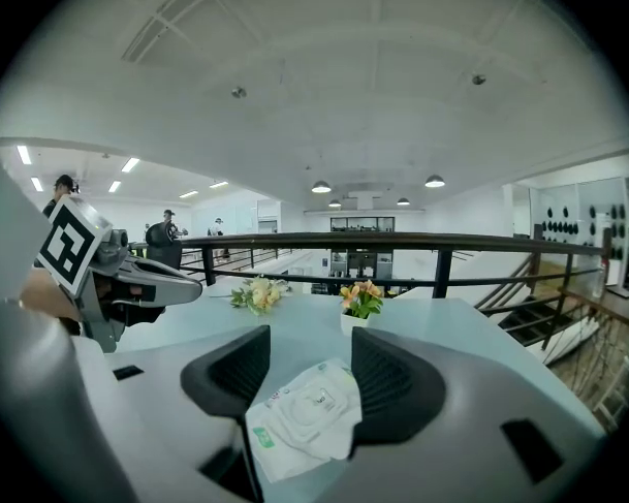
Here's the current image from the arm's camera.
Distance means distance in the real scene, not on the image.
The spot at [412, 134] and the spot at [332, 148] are two hundred four centimetres apart.
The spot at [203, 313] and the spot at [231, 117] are three hundred forty-four centimetres apart.
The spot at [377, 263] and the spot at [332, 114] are six hundred forty-one centimetres apart.
